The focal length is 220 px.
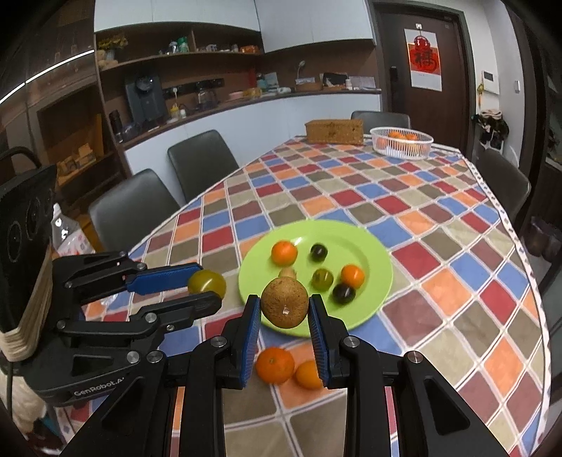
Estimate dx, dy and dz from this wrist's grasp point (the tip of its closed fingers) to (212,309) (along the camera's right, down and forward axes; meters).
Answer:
(-0.048, 0.008, 0.002)

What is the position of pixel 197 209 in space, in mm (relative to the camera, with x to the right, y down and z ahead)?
(-241, -91, 562)

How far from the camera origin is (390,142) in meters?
0.667

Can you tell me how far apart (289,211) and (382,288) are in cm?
27.5

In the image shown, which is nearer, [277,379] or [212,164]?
[277,379]

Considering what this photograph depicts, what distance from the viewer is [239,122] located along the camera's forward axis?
1.345 m

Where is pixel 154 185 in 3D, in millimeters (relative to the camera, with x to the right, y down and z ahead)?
(-573, -251, 806)

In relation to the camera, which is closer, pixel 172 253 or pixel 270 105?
pixel 172 253

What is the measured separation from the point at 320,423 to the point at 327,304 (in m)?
0.150

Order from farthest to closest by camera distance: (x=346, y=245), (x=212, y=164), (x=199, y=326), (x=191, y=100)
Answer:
(x=191, y=100) > (x=212, y=164) > (x=346, y=245) > (x=199, y=326)

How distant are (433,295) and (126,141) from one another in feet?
4.071

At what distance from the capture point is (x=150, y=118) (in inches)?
41.79

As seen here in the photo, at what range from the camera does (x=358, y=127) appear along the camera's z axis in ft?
2.575

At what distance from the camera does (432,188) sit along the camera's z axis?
0.470m

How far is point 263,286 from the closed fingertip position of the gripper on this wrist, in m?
0.177

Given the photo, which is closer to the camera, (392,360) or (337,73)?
(392,360)

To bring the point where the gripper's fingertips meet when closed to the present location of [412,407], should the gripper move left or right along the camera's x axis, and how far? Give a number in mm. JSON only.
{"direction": "right", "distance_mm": 38}

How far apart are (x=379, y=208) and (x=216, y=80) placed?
192.1 centimetres

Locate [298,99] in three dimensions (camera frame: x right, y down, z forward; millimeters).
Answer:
(130, -1327, 1698)

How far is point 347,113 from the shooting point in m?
1.608

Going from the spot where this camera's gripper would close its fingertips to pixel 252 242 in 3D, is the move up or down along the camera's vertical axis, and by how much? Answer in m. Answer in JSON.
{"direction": "up", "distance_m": 0.037}

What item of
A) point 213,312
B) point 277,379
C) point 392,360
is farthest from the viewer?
point 277,379

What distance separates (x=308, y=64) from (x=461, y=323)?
7.783ft

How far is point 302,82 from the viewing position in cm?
176.1

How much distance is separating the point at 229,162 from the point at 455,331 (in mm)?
1267

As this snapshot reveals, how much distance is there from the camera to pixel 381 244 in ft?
1.025

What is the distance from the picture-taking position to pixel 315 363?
0.190 meters
